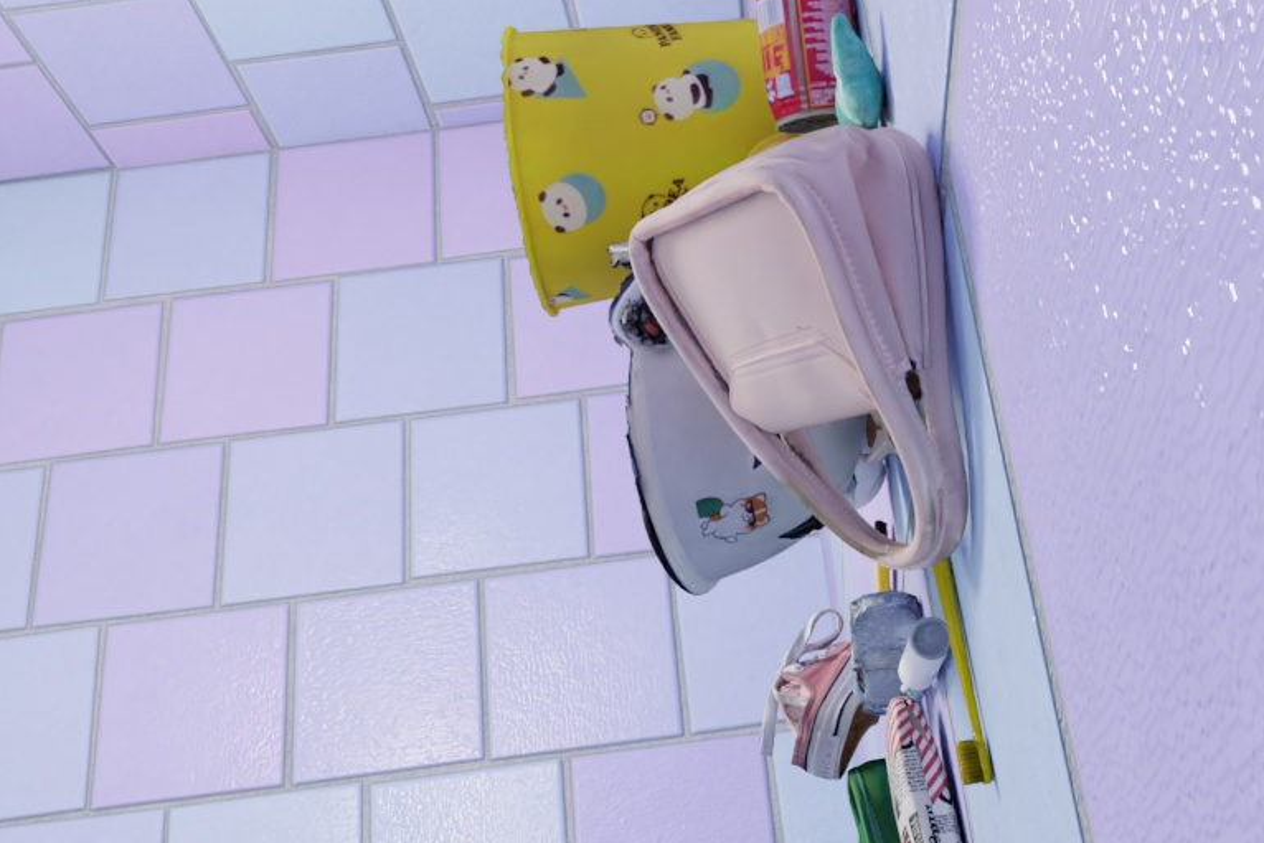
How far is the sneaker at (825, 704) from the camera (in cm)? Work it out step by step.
Opposite edges: (825, 609), (825, 779)
True size across the view ≈ 14.1 cm
Size in pixels = 779 - 609 = 170 px
Focal length ≈ 1510 px
Depth = focal length × true size / size in pixels = 1510 × 14.1 / 170 = 125.2 cm
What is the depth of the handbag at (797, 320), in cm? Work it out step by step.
Opposite edges: (881, 128), (883, 567)
True size across the view ≈ 23.1 cm
Size in pixels = √((883 - 881)² + (567 - 128)²) = 439 px
Depth = focal length × true size / size in pixels = 1510 × 23.1 / 439 = 79.5 cm
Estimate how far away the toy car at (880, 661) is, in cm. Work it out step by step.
Opposite edges: (878, 592), (883, 714)
True size across the view ≈ 9.0 cm
Size in pixels = √((883 - 878)² + (714 - 592)²) = 122 px
Depth = focal length × true size / size in pixels = 1510 × 9.0 / 122 = 111.4 cm
